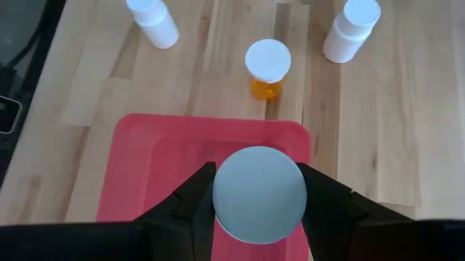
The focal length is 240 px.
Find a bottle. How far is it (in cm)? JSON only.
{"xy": [269, 54], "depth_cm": 23.7}
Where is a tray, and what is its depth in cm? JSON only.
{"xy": [163, 145], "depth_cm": 28.9}
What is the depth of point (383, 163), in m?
0.265
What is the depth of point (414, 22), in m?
0.308
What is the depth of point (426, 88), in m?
0.283
